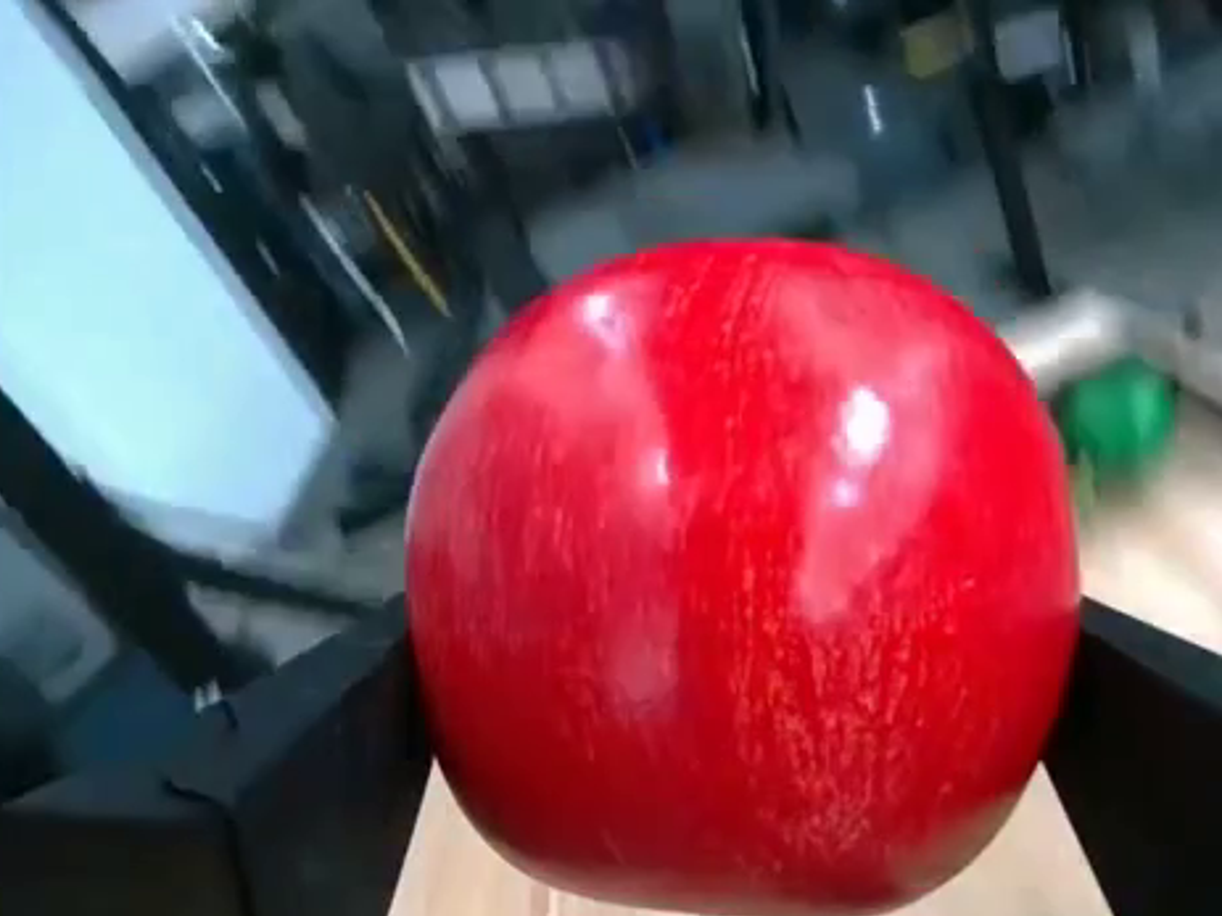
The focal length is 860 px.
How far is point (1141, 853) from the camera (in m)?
0.080
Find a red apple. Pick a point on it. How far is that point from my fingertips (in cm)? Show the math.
Where the fingertips would meet: at (736, 621), depth ~ 10.9 cm
Red apple: at (742, 582), depth ~ 7.4 cm
Forward = object depth - fingertip depth = 7.4 - 10.9 = -3.5 cm
Right of the fingertips ~ -0.3 cm
Down from the fingertips ~ -0.9 cm
Straight-line distance = sqrt(forward**2 + right**2 + down**2) = sqrt((-3.5)**2 + (-0.3)**2 + (-0.9)**2) = 3.6 cm
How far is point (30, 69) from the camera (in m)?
2.742
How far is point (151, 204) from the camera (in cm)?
301.7
